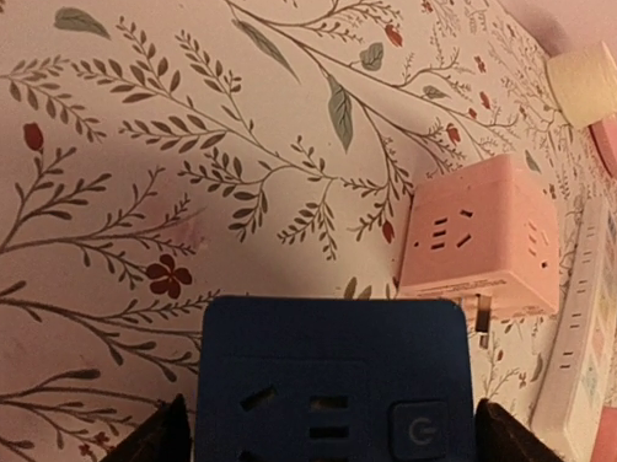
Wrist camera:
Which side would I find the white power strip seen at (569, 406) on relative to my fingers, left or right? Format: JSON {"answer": "right"}
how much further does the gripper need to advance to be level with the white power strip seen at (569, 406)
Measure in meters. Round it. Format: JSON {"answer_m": 0.10}
